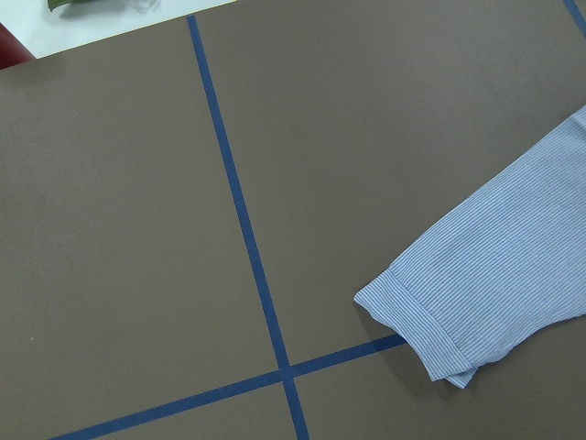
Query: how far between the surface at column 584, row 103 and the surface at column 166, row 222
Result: 17.0 in.
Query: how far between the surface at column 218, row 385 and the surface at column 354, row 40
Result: 14.6 in.
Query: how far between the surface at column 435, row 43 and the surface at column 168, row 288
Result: 14.6 in.
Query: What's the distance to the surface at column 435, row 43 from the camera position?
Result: 17.7 in.
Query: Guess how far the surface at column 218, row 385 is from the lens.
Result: 14.6 in.
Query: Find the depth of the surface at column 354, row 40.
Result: 18.0 in.
